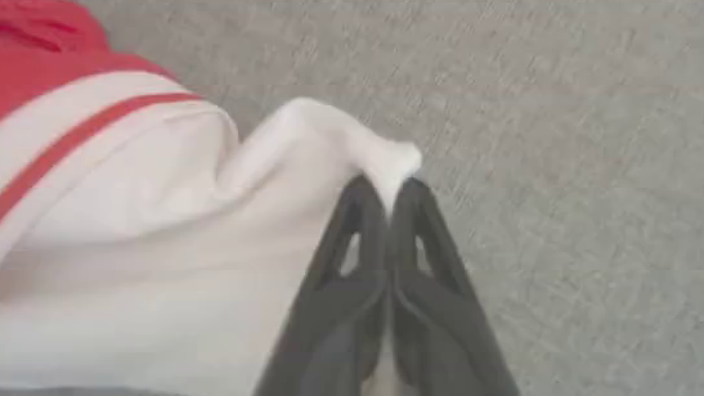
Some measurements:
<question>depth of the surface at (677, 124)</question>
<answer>8.0 inches</answer>
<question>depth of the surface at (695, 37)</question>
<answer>8.3 inches</answer>
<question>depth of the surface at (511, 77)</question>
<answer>7.8 inches</answer>
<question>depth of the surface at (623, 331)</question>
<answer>7.4 inches</answer>
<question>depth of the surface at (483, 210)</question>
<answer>7.4 inches</answer>
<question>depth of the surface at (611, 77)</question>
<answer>8.0 inches</answer>
